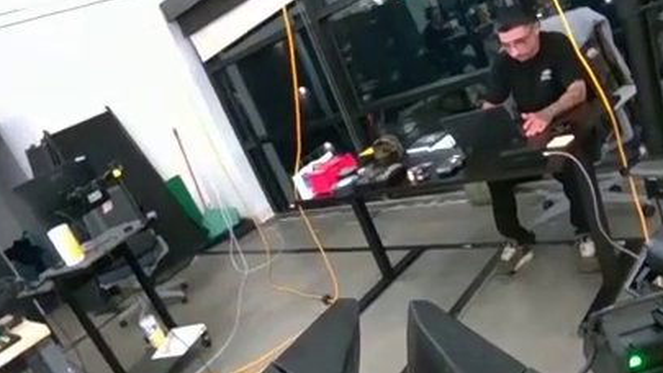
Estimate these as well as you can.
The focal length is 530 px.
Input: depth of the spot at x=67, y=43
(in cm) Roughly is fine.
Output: 448 centimeters
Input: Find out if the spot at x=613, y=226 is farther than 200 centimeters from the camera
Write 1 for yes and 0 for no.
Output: 1
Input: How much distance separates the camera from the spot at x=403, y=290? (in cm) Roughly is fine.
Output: 319 centimeters
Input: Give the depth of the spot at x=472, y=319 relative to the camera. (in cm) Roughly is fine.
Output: 261 centimeters
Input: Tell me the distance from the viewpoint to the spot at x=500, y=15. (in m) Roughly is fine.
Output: 2.48 meters
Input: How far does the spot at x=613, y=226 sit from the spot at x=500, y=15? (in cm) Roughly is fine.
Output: 123 centimeters
